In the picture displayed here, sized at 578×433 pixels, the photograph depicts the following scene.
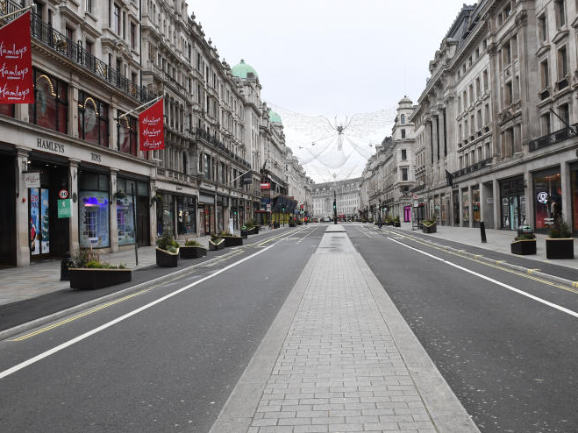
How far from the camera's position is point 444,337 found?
21.9 feet

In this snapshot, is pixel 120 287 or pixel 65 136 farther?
pixel 65 136

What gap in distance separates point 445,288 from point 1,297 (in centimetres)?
1122

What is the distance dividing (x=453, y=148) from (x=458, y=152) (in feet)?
9.22

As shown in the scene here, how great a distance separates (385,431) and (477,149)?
5253 centimetres

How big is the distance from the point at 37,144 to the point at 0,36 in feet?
25.7

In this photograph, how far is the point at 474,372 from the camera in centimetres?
512

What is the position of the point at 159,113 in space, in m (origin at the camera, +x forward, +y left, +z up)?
(24.12, 6.79, 5.46)

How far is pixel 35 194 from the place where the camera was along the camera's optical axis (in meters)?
23.5

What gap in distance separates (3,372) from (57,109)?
21.1 metres

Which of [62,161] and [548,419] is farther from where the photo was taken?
[62,161]

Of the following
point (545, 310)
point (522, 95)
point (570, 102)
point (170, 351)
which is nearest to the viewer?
point (170, 351)

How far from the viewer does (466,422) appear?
12.2 feet

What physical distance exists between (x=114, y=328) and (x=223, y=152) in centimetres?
5141

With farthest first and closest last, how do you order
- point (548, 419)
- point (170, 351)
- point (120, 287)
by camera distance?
point (120, 287)
point (170, 351)
point (548, 419)

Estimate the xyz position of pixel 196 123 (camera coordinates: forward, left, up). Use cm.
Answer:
(4823, 966, 995)

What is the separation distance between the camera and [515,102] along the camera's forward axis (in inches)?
1491

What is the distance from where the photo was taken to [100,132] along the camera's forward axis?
92.9ft

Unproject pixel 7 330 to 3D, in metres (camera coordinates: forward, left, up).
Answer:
(8.07, 4.77, -1.94)

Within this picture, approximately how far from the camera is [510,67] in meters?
38.9

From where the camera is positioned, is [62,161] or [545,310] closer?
[545,310]

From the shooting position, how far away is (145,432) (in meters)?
4.00

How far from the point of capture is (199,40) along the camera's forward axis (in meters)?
49.9
